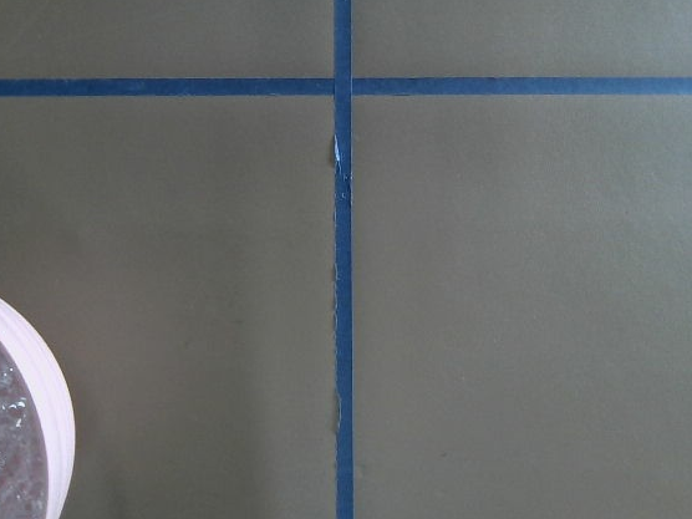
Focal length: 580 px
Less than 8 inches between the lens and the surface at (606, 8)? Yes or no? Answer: No.
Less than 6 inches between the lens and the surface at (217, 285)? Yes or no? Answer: No.
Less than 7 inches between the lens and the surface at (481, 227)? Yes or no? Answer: No.
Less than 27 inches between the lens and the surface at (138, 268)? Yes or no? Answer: Yes.
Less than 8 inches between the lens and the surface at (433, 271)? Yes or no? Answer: No.
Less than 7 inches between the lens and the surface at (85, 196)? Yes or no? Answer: No.
